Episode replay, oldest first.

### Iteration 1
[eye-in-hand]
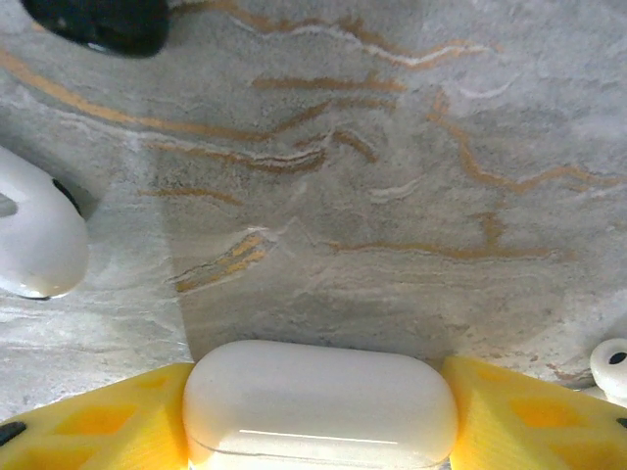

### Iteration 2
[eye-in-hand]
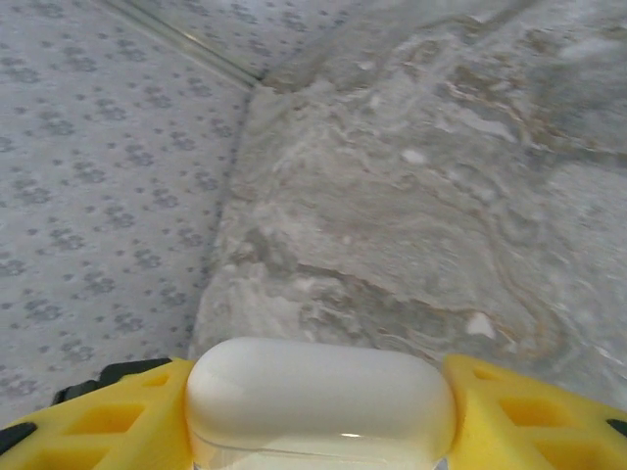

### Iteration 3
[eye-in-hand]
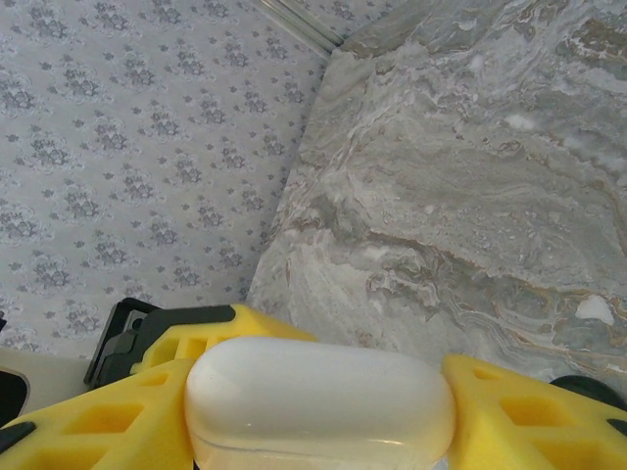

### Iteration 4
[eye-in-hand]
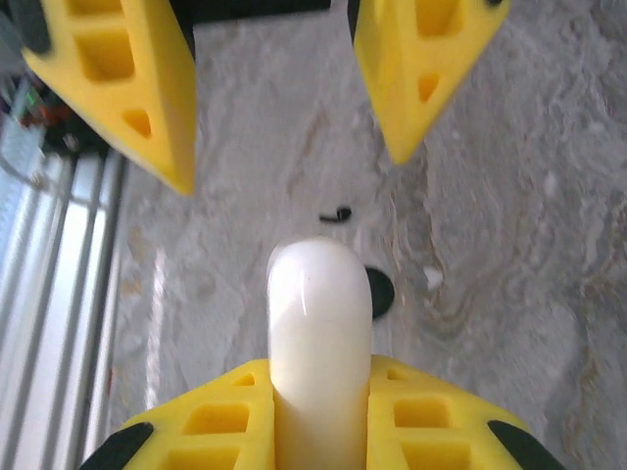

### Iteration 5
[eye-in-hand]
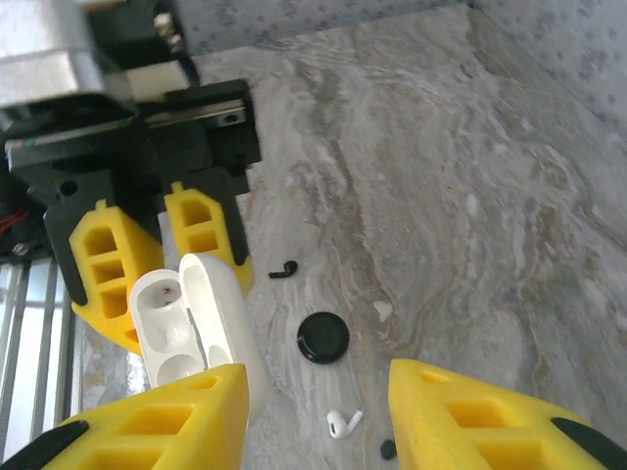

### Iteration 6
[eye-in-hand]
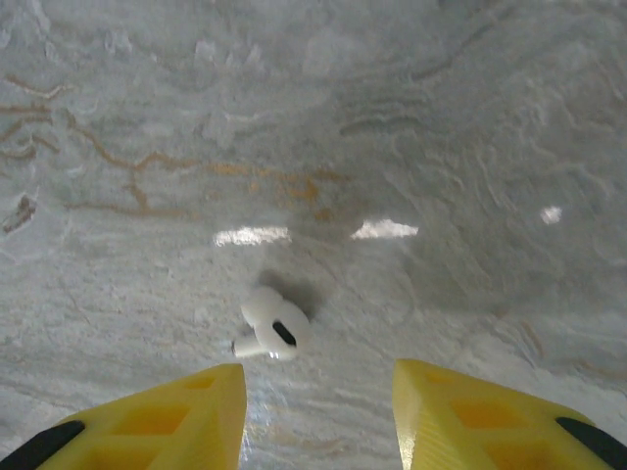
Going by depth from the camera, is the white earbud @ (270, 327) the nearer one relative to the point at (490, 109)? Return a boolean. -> False
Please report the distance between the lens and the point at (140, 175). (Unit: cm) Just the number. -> 10.7
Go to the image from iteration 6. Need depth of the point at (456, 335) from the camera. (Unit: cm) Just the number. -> 10.7
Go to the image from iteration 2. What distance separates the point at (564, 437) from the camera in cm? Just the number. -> 5.9
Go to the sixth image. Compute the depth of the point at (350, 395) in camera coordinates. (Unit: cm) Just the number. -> 13.2
